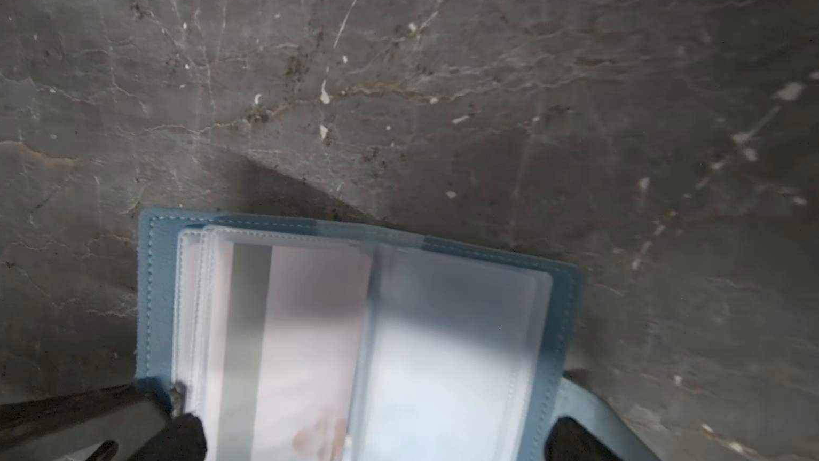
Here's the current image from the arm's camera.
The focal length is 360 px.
Compared with the jaws, the blue card holder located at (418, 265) is off to the right.
Looking down the gripper's axis, the fingertips are behind the blue card holder by 2.1 in.
In the tool frame, the up-or-down offset from the tool line to the blue card holder is 0.6 in up.
